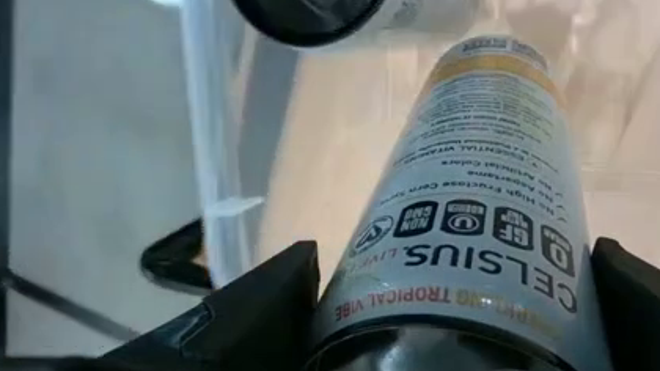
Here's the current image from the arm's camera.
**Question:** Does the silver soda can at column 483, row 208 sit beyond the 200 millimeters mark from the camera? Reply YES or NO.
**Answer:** NO

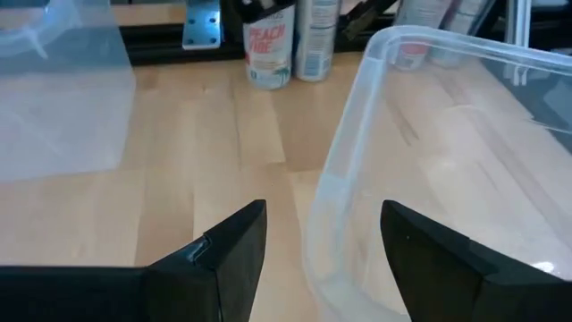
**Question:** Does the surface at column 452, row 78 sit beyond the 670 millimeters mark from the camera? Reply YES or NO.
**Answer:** NO

